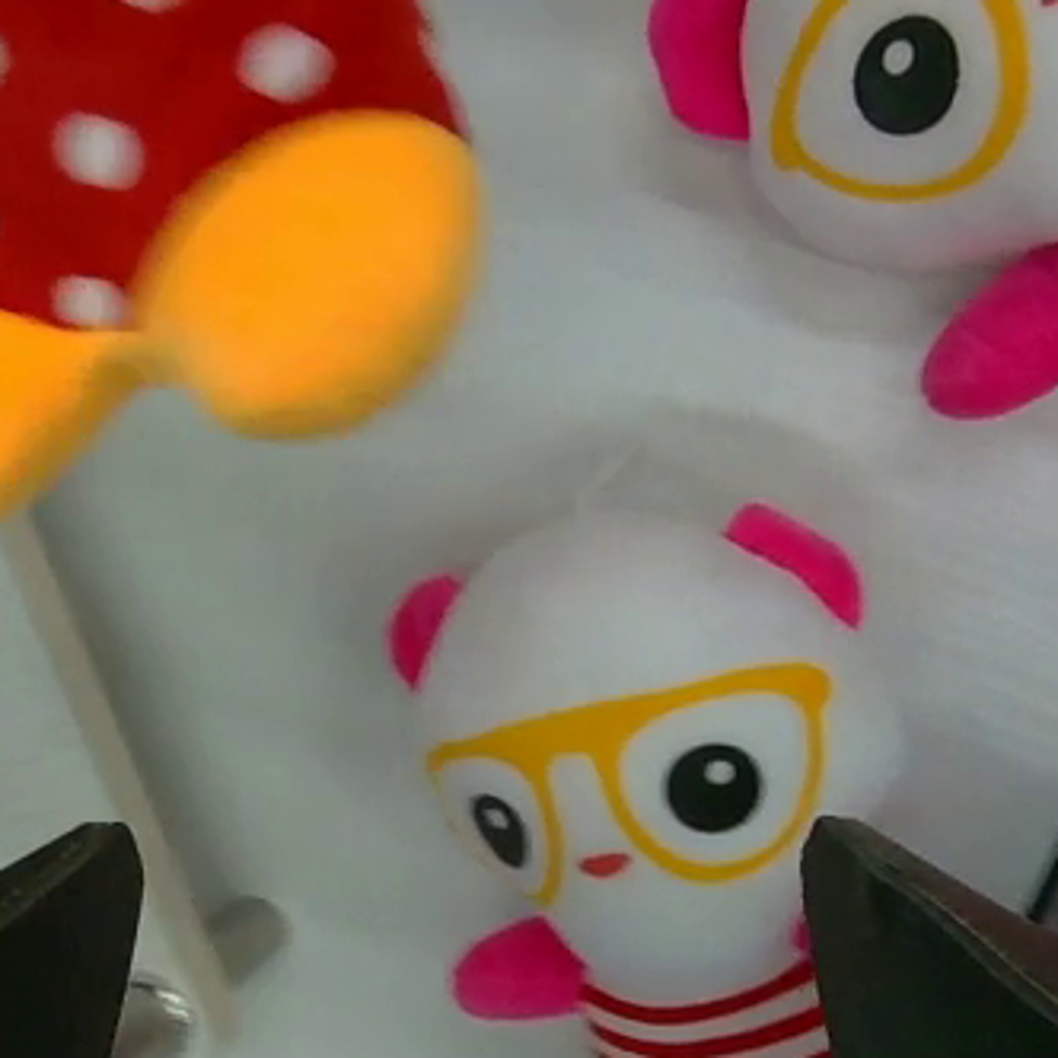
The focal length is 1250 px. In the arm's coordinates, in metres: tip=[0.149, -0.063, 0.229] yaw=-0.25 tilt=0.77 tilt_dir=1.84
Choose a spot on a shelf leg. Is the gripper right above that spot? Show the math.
Shelf leg: at (109, 791)
Where the gripper would land: (754, 652)
Error right in the image ≈ -0.186 m
Error up in the image ≈ -0.055 m
Image right, in the arm's axes = (cos(yaw), sin(yaw)) = (cos(-0.25), sin(-0.25)) = (0.969, -0.247)
Image up, in the arm's axes = (-sin(yaw), cos(yaw)) = (0.247, 0.969)
Move = error right × image right + error up × image up = -0.186 × (0.969, -0.247) + (-0.055) × (0.247, 0.969) = (-0.194, -0.007) m
Target = tip + move = (0.149, -0.063) + (-0.194, -0.007) = (-0.045, -0.070) m
Distance to move = √((-0.194)² + (-0.007)²) = 0.194 m
Lined up (within 0.02 m)? 0.194 ≥ 0.02, so no
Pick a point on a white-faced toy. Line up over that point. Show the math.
White-faced toy: at (651, 775)
Where the gripper would land: (754, 652)
Error right in the image ≈ -0.019 m
Error up in the image ≈ -0.028 m
Image right, in the arm's axes = (cos(yaw), sin(yaw)) = (cos(-0.25), sin(-0.25)) = (0.969, -0.247)
Image up, in the arm's axes = (-sin(yaw), cos(yaw)) = (0.247, 0.969)
Move = error right × image right + error up × image up = -0.019 × (0.969, -0.247) + (-0.028) × (0.247, 0.969) = (-0.025, -0.022) m
Target = tip + move = (0.149, -0.063) + (-0.025, -0.022) = (0.124, -0.085) m
Distance to move = √((-0.025)² + (-0.022)²) = 0.033 m
Already lined up (within 0.02 m)? 0.033 ≥ 0.02, so no
